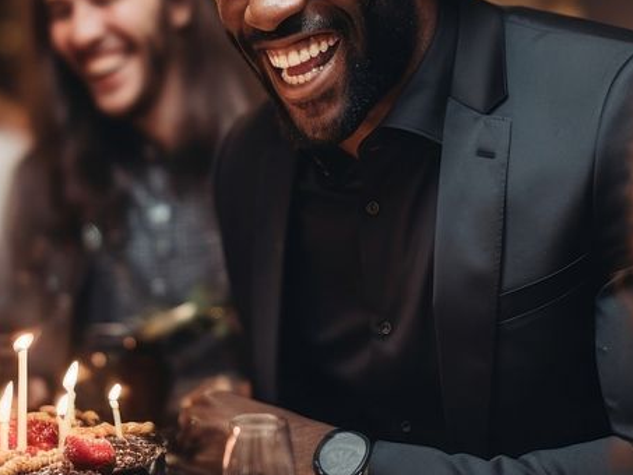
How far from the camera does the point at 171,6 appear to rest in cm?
400

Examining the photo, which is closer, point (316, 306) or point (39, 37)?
point (316, 306)

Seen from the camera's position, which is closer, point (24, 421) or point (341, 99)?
point (24, 421)

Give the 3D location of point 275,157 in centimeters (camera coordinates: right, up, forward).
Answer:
(-9, 17, 262)

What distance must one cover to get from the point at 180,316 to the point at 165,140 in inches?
49.5

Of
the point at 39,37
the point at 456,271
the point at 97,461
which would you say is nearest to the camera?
the point at 97,461

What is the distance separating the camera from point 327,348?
8.36ft

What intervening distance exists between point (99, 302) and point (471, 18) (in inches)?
73.4

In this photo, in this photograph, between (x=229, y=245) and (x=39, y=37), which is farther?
(x=39, y=37)

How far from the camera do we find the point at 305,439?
2163 millimetres

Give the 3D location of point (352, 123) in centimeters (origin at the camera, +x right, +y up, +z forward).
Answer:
(7, 21, 227)

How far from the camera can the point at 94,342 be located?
2891 mm

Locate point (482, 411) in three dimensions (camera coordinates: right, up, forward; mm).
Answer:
(287, -301, 2186)

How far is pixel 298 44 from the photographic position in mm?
2219

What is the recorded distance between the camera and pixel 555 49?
89.6 inches

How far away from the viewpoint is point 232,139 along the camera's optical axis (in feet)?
9.37

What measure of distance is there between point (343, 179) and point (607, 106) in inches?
22.3

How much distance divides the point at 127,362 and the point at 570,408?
96 centimetres

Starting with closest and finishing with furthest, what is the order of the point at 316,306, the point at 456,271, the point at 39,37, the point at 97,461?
the point at 97,461 < the point at 456,271 < the point at 316,306 < the point at 39,37

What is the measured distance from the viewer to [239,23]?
2.27 meters

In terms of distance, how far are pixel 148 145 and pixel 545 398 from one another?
2.12 m

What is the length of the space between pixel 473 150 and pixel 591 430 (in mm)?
541

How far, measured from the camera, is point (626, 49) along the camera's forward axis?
2241 mm
